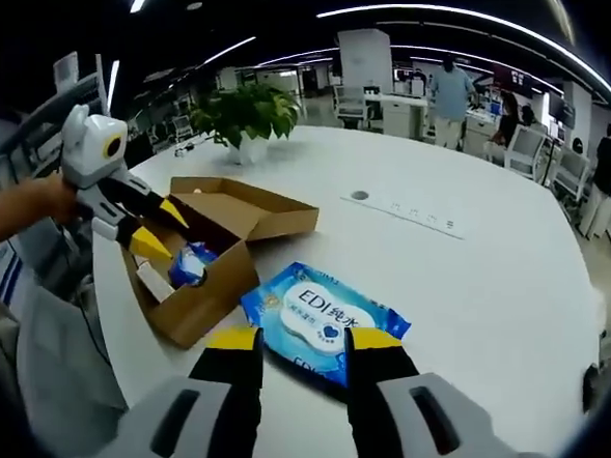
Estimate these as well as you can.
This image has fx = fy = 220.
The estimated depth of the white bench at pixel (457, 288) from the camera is 261 millimetres.
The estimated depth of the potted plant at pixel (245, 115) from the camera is 602 millimetres.
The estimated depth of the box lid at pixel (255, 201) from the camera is 469 millimetres.
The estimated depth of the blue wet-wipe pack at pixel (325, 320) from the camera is 215 millimetres.
